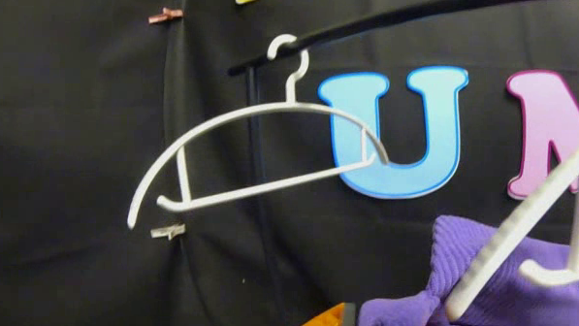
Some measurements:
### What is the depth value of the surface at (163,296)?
I'd estimate 842 millimeters.

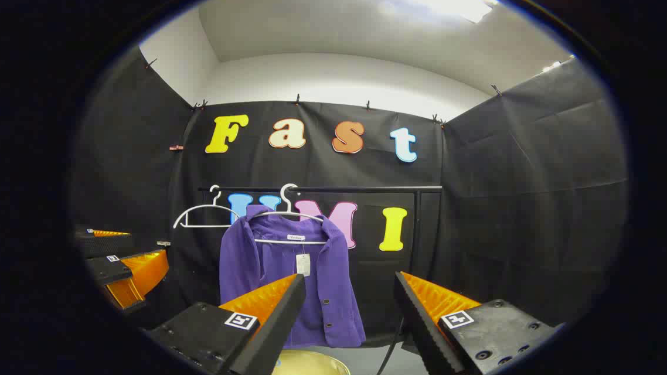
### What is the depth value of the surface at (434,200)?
I'd estimate 1160 millimeters.

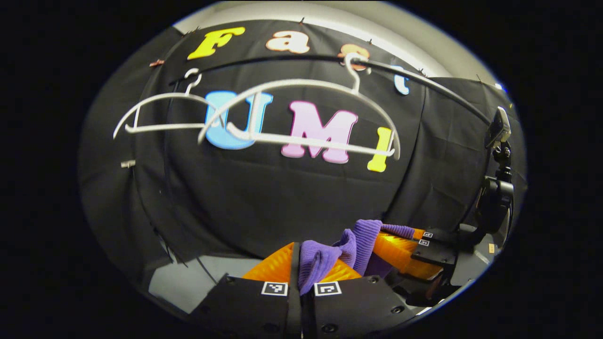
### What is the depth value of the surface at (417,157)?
I'd estimate 821 millimeters.

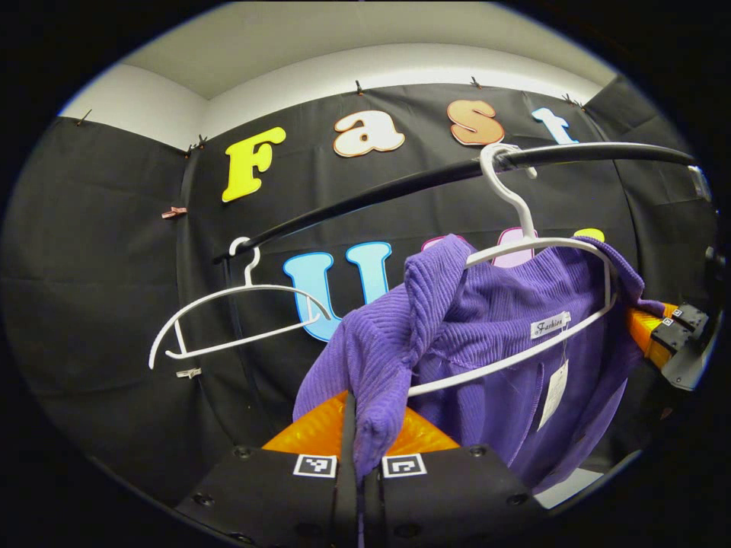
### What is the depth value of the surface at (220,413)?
I'd estimate 735 millimeters.

